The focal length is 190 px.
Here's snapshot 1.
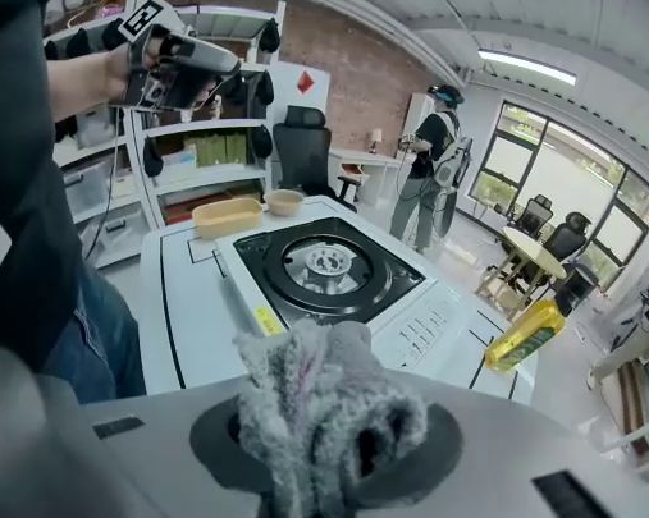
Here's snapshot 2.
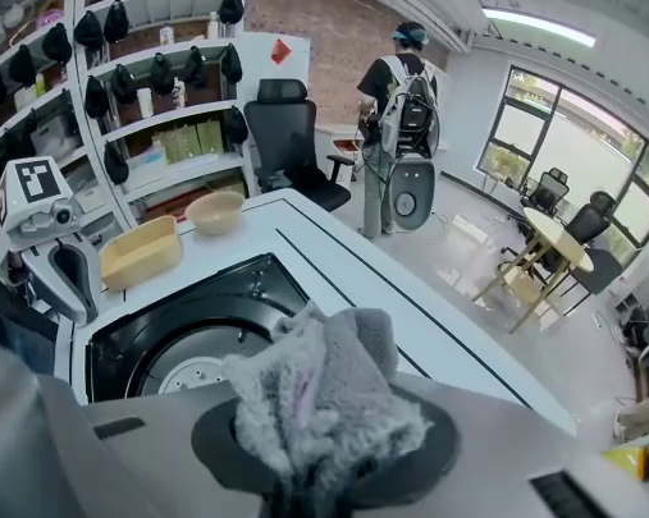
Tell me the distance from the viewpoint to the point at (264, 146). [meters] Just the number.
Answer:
1.22
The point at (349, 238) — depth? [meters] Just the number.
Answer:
0.37
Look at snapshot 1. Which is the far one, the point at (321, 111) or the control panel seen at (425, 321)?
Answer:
point at (321, 111)
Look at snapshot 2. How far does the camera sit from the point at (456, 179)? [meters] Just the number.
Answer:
3.49
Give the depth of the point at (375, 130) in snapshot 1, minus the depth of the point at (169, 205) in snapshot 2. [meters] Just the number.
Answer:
1.22
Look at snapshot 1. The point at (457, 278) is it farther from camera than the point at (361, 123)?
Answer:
No
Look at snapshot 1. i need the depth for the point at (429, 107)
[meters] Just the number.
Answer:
2.67
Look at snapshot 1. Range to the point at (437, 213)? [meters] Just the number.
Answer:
1.51
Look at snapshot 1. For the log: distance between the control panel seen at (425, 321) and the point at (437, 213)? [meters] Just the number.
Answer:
1.63
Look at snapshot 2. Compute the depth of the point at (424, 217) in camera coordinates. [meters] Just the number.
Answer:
1.29
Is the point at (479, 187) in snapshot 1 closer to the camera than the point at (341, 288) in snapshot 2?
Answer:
No
